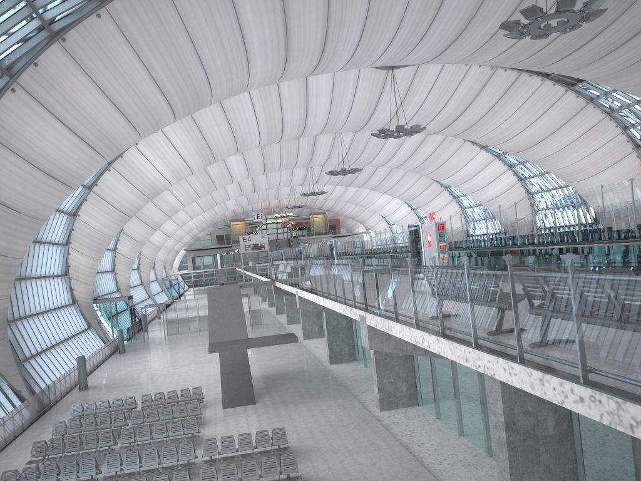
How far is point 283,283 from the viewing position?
83.8 ft

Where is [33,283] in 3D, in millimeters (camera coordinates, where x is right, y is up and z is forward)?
(-17812, -2661, 34452)

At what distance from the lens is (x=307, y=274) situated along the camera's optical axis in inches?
717

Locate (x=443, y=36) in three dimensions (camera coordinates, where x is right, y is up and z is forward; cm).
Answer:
(653, 1082, 2947)

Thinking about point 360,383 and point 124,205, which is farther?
point 124,205

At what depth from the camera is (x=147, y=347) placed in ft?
147

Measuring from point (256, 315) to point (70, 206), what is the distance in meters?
18.7

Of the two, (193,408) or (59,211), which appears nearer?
(193,408)

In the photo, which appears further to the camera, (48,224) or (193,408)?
(48,224)

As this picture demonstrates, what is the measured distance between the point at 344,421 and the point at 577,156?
39649mm

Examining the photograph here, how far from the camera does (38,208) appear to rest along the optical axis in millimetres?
25890

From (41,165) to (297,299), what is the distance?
12.9 m

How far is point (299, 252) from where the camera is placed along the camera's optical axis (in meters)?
43.7

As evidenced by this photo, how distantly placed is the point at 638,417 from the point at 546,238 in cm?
1235

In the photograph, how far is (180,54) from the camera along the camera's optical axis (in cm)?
2399

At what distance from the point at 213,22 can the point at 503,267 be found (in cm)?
2116

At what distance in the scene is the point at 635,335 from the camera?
384cm

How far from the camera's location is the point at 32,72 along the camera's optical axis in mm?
21155

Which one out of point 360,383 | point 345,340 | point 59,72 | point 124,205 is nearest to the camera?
point 59,72

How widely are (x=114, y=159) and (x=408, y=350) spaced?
109ft

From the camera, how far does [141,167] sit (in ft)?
135

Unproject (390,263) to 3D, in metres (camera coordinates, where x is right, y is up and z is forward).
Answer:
(1.16, -0.39, 9.18)

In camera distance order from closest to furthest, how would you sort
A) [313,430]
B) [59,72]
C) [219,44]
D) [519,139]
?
1. [313,430]
2. [59,72]
3. [219,44]
4. [519,139]
